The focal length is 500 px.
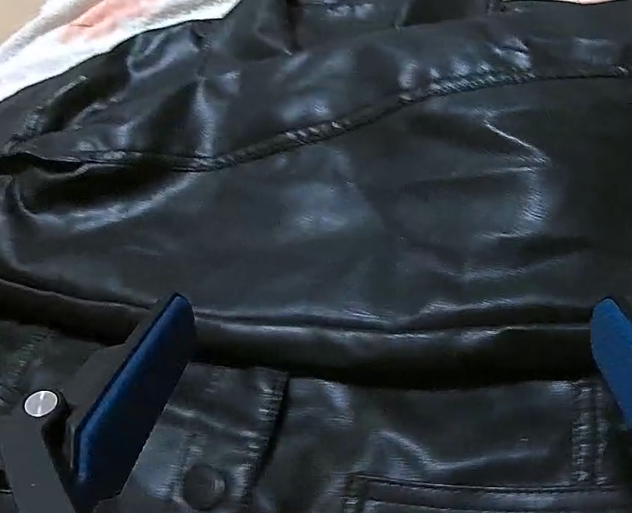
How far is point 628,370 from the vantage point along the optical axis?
0.281 ft

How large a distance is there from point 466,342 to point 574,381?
0.04m

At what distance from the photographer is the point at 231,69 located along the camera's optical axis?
10.01 inches

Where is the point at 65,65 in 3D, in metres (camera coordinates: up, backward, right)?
(0.166, -0.401, -0.246)

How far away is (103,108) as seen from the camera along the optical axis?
12.15 inches

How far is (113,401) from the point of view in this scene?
0.08 meters

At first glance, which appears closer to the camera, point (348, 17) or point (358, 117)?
point (358, 117)

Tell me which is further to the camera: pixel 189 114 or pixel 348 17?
pixel 348 17

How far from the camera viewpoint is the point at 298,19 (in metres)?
0.31

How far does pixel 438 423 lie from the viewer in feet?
0.51

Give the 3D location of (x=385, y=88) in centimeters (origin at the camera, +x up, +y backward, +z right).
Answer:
(7.4, -20.8, 3.0)

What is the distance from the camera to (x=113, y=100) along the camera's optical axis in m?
0.31

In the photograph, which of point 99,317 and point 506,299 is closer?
point 506,299

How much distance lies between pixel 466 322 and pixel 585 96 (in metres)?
0.11

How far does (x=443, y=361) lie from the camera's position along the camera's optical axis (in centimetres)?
15.3

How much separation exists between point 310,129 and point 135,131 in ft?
0.33
